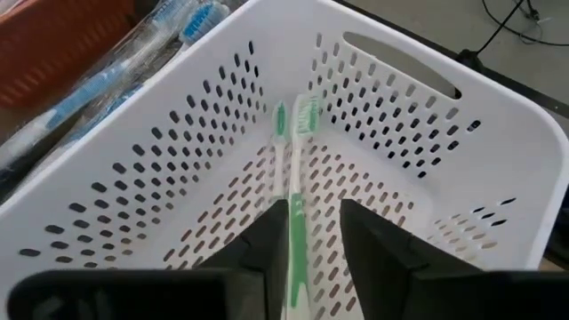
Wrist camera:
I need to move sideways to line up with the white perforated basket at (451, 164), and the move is 3 inches to the right.
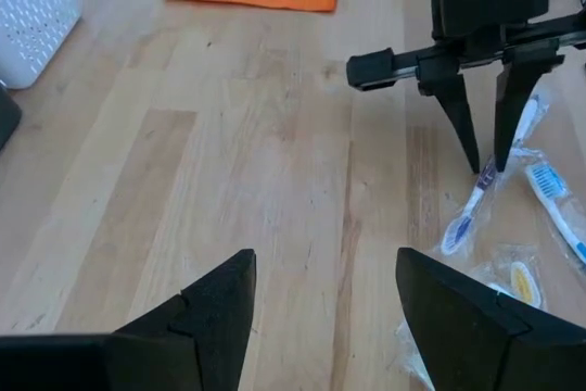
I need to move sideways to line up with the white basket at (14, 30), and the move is 10 inches to the left.
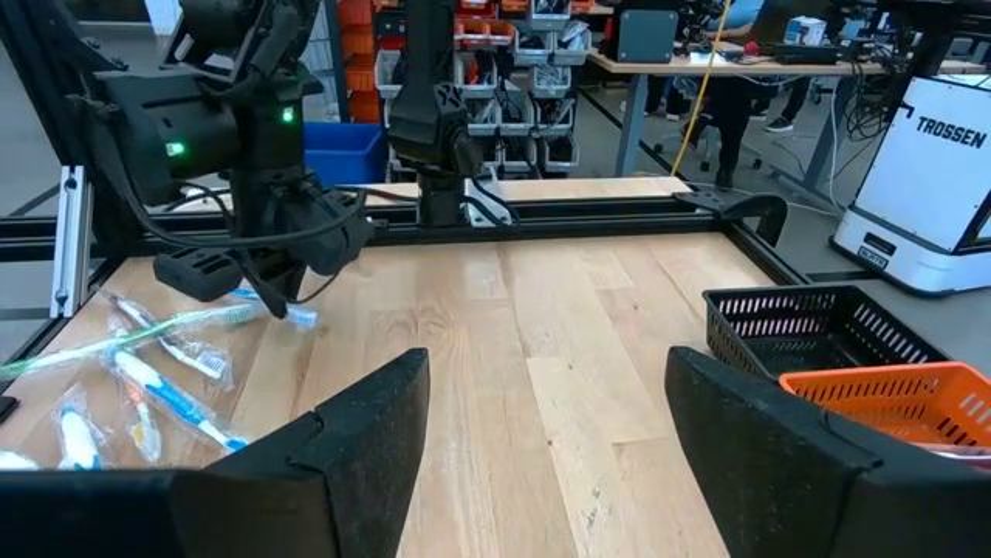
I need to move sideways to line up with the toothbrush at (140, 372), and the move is 12 inches to the left.
